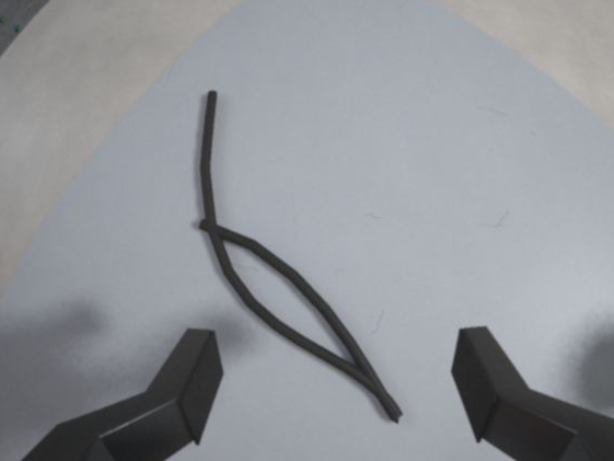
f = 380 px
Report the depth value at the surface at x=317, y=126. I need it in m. 0.198
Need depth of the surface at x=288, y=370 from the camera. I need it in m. 0.171
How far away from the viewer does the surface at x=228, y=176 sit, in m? 0.194
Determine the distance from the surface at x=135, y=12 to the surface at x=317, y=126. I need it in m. 0.175
